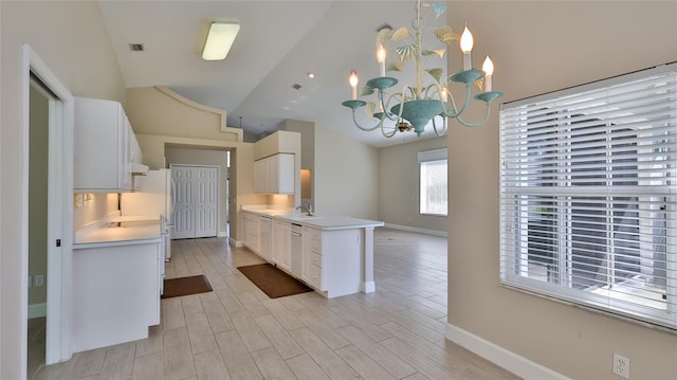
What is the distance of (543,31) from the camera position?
81.7 inches

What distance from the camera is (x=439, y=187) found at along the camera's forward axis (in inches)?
359

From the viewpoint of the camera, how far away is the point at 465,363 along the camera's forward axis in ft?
7.75

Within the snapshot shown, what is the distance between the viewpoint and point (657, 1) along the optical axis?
1.60 m

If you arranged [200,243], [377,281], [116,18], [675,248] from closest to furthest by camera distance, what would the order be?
[675,248], [116,18], [377,281], [200,243]

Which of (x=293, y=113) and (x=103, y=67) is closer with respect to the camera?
(x=103, y=67)

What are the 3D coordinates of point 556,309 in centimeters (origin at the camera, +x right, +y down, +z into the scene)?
(139, 76, 201)

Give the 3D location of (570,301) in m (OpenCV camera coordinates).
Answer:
(1.42, 0.68, 1.93)

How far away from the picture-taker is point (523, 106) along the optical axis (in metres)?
2.19

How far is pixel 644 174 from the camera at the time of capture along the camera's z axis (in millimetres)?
1655

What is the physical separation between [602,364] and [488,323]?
0.71 meters

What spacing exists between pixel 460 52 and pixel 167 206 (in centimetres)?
560

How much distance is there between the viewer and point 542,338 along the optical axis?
2.08m

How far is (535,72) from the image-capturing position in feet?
6.97

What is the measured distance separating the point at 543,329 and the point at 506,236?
64 centimetres

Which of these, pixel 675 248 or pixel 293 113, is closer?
pixel 675 248

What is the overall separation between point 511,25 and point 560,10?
32 cm

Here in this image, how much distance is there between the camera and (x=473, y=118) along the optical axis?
2.52 m

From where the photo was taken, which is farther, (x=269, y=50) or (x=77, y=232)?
(x=269, y=50)

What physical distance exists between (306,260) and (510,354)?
2.46 m

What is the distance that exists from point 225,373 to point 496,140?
2.61 m

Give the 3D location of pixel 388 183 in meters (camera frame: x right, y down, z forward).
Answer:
(1.74, -0.22, 10.88)

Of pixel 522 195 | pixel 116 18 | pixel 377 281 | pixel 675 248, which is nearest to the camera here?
pixel 675 248
